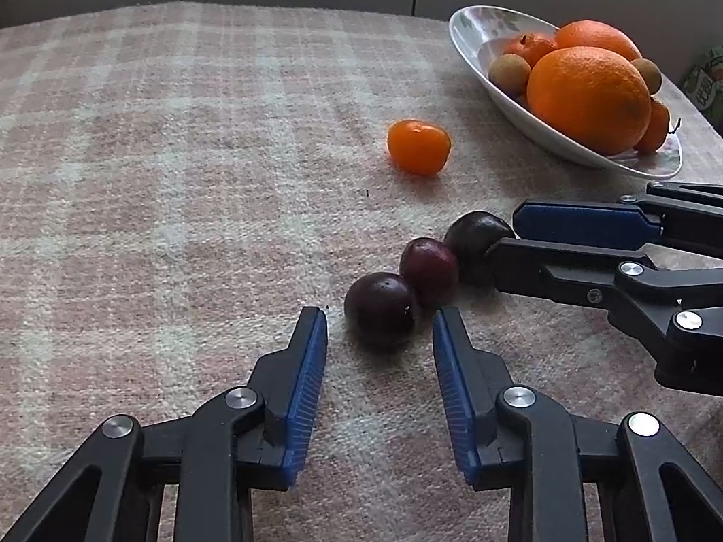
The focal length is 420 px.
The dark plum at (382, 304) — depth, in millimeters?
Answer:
121
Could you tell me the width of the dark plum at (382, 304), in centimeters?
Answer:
2.3
